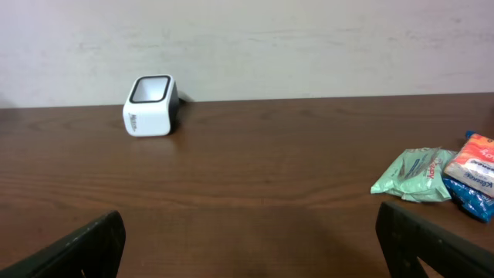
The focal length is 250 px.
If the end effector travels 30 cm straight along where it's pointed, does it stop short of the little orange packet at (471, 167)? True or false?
False.
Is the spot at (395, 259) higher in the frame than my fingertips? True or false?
False.
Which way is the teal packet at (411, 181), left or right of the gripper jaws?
Right.
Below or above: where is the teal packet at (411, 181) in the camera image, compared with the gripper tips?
Above.
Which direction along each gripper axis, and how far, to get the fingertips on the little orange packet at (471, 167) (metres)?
0.260 m right; 0.078 m down; 0.177 m forward.
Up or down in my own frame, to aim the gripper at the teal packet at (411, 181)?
Down.
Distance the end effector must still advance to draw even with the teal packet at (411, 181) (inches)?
About 7.4 in.
